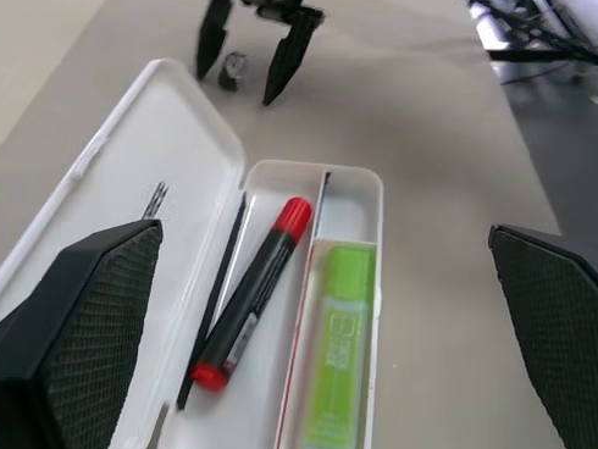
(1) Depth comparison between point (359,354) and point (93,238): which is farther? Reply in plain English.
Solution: Point (359,354) is the farther one.
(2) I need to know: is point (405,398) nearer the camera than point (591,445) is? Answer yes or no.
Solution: no
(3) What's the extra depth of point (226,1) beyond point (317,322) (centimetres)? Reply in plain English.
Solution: Around 11.6 cm, I think.
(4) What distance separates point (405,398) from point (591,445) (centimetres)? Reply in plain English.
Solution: Looks like 14.2 cm.
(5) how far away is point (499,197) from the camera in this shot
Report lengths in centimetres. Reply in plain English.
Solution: Its depth is about 28.3 cm.
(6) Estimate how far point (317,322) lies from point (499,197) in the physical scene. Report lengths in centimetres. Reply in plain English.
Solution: 13.6 cm or so.
